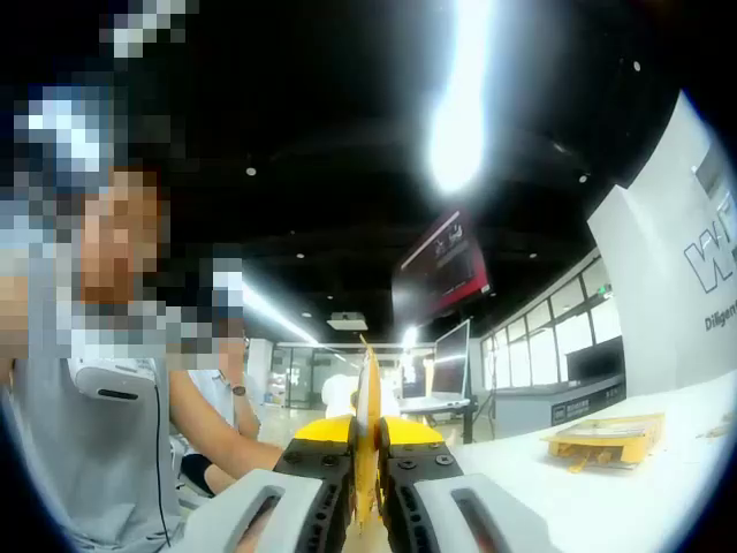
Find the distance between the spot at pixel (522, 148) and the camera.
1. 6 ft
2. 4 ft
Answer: 1. 6 ft
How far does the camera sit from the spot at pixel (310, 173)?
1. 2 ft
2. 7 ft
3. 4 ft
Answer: 2. 7 ft
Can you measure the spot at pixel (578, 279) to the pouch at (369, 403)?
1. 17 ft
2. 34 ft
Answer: 1. 17 ft
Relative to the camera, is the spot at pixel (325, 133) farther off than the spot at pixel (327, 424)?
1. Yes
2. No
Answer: 1. Yes
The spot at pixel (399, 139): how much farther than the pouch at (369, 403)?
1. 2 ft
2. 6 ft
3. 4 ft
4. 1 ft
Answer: 2. 6 ft
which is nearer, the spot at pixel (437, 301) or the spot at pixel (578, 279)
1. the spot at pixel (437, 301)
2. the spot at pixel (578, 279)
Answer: 1. the spot at pixel (437, 301)
